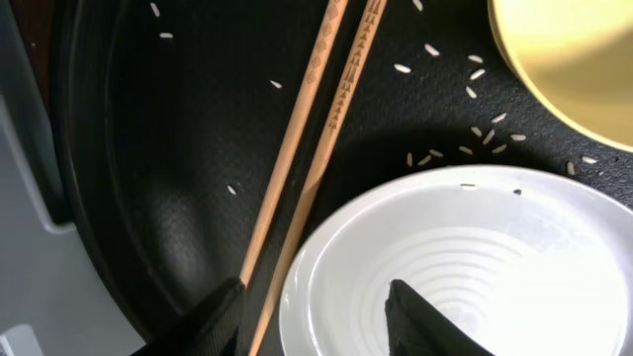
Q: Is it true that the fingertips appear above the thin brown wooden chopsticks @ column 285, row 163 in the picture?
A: No.
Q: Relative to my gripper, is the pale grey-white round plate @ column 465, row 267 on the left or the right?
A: I'm going with right.
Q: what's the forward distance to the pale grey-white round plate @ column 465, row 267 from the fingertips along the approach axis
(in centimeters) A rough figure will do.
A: Approximately 6cm.
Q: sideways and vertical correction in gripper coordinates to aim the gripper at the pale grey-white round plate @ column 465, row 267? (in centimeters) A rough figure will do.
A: Move 8cm right and 4cm down.
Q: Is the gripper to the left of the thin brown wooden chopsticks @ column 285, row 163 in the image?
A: No.
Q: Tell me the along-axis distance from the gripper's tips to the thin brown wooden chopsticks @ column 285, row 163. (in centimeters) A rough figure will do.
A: 8cm along the approach axis.
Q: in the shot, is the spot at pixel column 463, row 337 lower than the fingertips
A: Yes.
